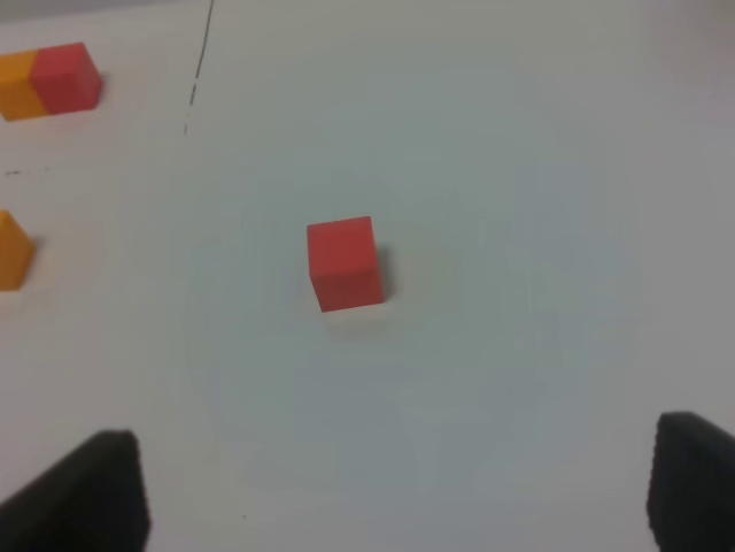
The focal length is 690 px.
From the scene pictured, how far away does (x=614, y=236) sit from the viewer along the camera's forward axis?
0.43m

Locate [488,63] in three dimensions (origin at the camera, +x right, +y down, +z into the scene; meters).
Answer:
(0.097, -0.170, 0.547)

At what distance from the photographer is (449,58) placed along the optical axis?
0.56 m

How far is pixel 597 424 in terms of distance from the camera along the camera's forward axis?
14.03 inches

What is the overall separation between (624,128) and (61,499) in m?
0.47

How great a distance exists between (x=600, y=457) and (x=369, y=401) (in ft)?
0.40

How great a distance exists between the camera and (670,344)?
0.38 meters

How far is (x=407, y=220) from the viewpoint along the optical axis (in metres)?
0.46

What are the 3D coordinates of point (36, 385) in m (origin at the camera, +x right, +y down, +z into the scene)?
(-0.196, 0.063, 0.416)

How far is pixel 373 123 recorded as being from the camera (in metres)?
0.52

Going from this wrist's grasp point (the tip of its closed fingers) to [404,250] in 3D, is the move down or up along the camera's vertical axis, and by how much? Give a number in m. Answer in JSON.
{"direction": "up", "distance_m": 0.050}

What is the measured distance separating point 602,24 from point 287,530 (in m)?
0.45

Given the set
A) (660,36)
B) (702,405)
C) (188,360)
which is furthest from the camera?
(660,36)

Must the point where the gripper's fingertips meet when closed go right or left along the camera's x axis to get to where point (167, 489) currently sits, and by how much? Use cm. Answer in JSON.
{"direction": "left", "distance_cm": 10.8}

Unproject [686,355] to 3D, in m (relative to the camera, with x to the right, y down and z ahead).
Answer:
(0.172, 0.040, 0.373)

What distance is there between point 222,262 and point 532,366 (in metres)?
0.21

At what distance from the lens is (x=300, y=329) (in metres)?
0.42

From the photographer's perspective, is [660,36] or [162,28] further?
[162,28]

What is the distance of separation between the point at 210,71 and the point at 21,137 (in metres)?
0.16

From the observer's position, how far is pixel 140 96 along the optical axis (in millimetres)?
579

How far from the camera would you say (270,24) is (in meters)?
0.62

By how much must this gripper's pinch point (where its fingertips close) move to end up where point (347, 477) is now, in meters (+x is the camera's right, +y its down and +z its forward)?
(-0.014, 0.070, 0.236)

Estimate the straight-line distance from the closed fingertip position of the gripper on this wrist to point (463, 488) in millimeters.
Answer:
240

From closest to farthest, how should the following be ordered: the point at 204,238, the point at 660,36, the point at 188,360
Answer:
the point at 188,360, the point at 204,238, the point at 660,36

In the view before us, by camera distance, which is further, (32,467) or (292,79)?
(292,79)

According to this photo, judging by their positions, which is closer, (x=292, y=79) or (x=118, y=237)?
(x=118, y=237)

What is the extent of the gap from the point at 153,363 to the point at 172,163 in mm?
175
